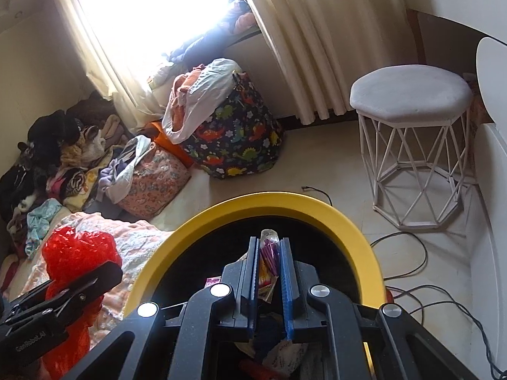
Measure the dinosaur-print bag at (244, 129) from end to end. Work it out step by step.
True span ≈ 50.0 cm
Edge pixels: (210, 175), (264, 104)
Apparent span = √((264 - 210)² + (175 - 104)²) = 89 px
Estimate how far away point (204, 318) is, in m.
0.063
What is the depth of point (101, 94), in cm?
154.5
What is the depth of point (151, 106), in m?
1.575
